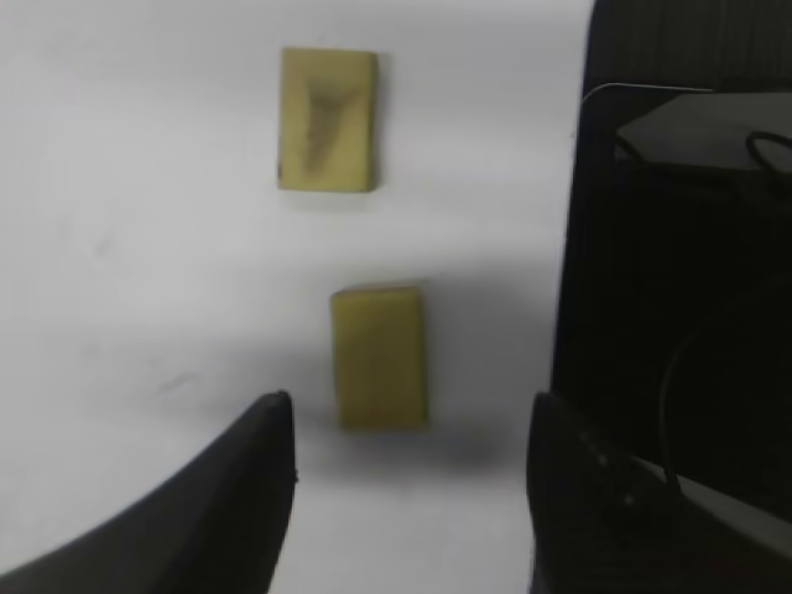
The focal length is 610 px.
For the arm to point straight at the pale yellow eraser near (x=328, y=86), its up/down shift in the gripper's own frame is 2.5 inches up.
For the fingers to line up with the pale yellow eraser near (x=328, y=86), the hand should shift 0.7 inches left.
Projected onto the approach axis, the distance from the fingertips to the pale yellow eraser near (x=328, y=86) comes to 1.8 inches.
